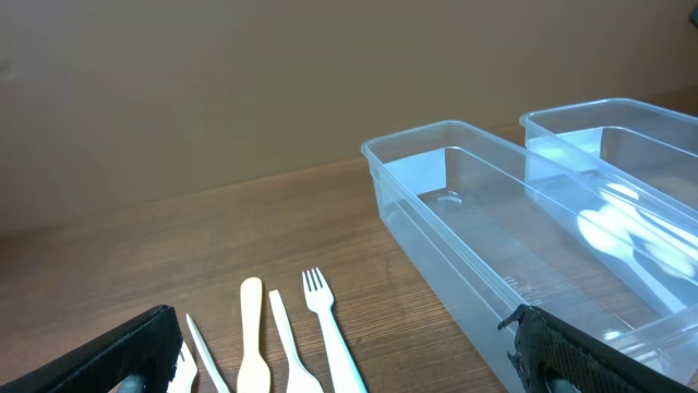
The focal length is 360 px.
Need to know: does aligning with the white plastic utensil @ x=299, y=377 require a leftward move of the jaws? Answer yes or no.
yes
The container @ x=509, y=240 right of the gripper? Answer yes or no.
yes
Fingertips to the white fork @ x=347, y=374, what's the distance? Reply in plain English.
I'd put it at 20.6 cm.
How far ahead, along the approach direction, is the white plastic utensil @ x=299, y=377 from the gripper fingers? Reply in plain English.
Approximately 11.6 cm.
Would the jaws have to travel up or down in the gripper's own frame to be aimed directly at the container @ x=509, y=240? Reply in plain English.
Shift down.
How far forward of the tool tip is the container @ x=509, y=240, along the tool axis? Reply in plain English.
24.9 cm or so.
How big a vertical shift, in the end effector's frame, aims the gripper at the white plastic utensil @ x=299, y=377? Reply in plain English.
You need 17.7 cm down.
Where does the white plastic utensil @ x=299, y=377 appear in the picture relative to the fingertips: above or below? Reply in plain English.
In the picture, the white plastic utensil @ x=299, y=377 is below the fingertips.
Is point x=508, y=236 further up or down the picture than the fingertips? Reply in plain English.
Point x=508, y=236 is further up in the picture.
